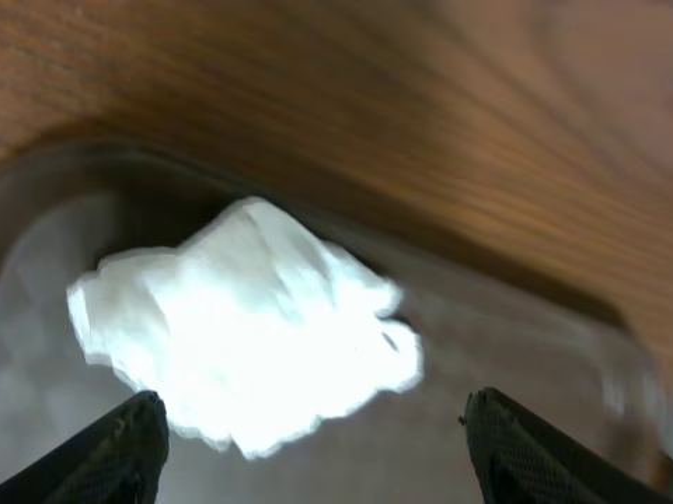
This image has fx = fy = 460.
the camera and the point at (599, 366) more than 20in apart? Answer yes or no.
no
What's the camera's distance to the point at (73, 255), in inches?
About 5in.
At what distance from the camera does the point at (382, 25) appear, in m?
Estimated at 0.16m.
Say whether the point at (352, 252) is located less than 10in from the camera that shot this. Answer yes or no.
yes
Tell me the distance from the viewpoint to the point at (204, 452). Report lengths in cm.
15cm, roughly.
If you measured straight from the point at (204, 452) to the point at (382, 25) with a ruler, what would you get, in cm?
Somewhere around 16cm.
